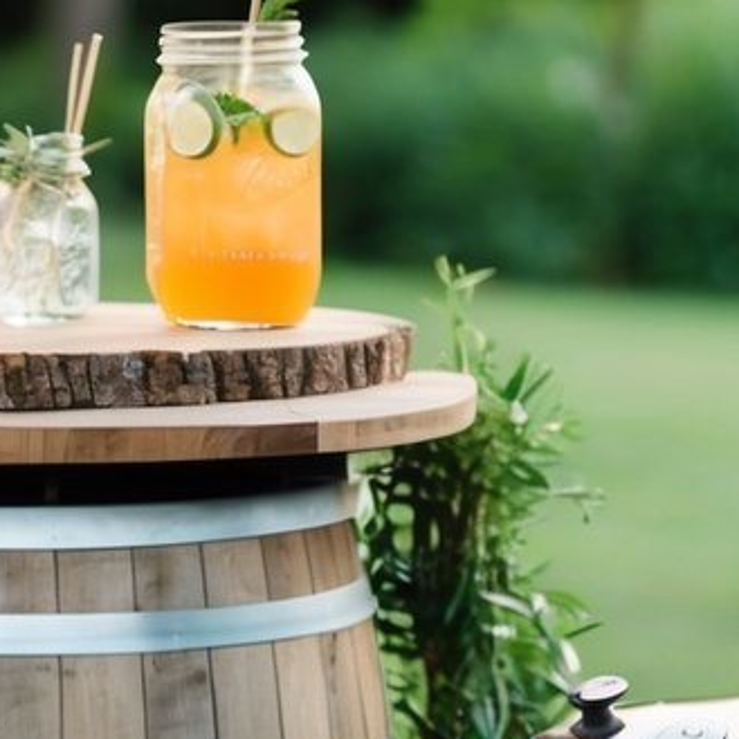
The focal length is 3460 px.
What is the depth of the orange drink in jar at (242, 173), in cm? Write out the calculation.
Opposite edges: (232, 23), (232, 329)
Physical size ≈ 29.9 cm
Size in the image = 329 - 23 = 306 px
Distance from the camera = focal length × physical size / size in the image = 3460 × 29.9 / 306 = 338.1 cm
